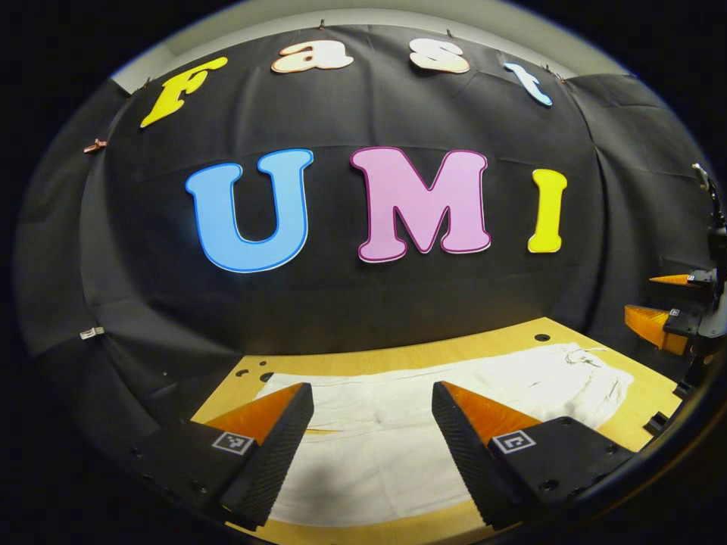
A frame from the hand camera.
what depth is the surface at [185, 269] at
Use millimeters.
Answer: 549 millimeters
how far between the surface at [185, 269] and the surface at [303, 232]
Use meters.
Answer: 0.372 meters
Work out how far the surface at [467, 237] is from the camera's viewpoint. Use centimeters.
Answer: 57.1 centimeters
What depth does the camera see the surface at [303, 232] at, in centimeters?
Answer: 54.4 centimeters
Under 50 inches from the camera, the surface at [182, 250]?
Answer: Yes
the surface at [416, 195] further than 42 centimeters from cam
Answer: Yes
